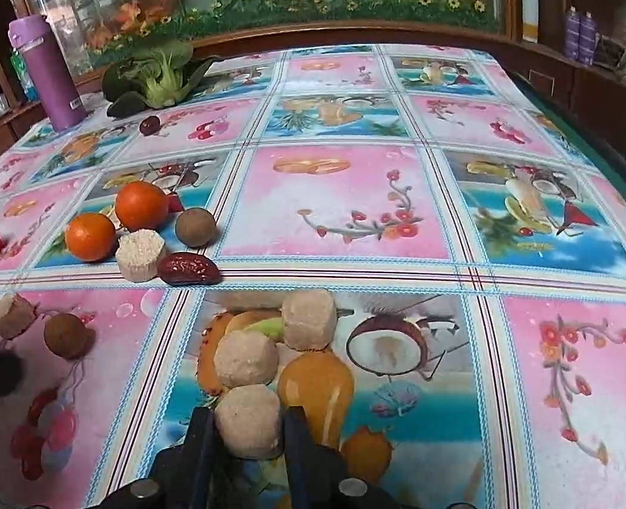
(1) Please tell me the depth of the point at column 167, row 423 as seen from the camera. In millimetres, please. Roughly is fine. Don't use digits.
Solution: one hundred twenty-two millimetres
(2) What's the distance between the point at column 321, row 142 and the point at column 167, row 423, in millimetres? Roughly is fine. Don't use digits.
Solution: two hundred thirty-five millimetres
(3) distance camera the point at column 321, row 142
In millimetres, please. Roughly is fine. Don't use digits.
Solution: two hundred eighty-eight millimetres
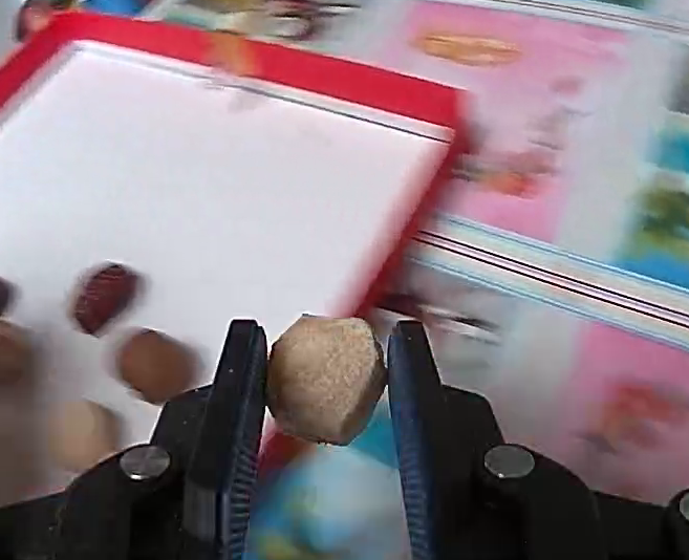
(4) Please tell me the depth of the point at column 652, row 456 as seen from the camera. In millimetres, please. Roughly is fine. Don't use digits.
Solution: one hundred seventy millimetres
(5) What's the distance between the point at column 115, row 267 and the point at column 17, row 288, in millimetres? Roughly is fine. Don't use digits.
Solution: sixty-one millimetres
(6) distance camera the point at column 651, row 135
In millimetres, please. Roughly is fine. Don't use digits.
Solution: two hundred thirty-three millimetres
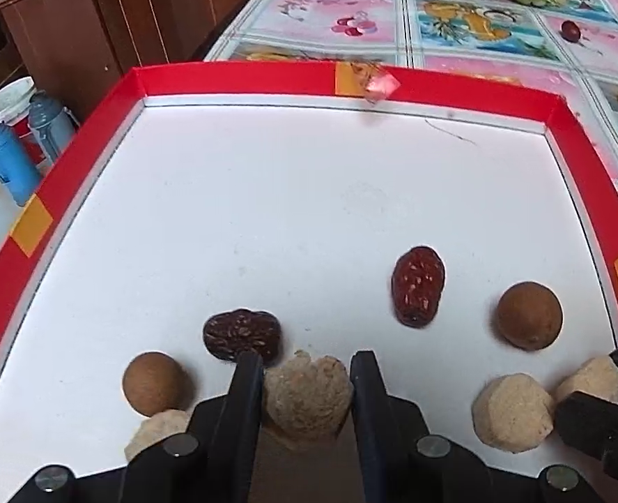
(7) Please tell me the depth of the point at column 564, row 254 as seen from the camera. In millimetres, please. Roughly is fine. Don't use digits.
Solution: one hundred sixty-nine millimetres
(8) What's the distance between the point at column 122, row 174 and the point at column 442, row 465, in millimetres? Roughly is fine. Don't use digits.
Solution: two hundred four millimetres
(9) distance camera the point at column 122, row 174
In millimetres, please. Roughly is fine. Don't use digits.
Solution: two hundred ten millimetres
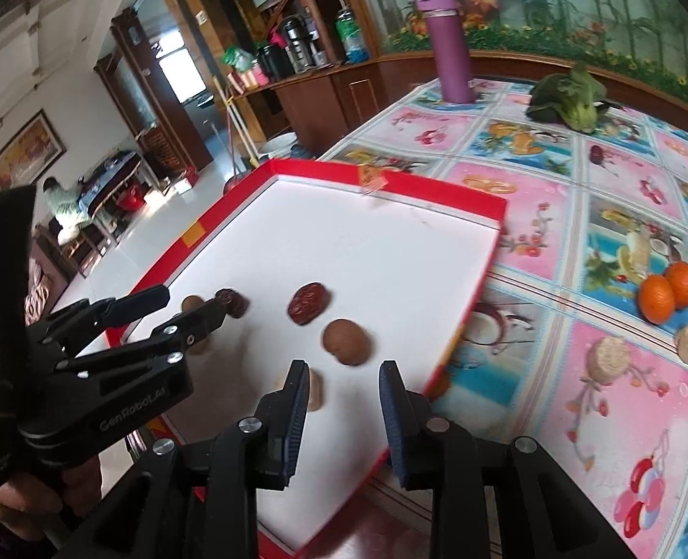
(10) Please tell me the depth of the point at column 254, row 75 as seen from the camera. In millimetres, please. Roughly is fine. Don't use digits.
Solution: one thousand four hundred eleven millimetres
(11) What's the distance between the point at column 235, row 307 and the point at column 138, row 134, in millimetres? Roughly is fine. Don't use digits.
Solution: four thousand eight hundred seventy-eight millimetres
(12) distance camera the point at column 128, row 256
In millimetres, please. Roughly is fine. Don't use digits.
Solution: two thousand three hundred sixteen millimetres
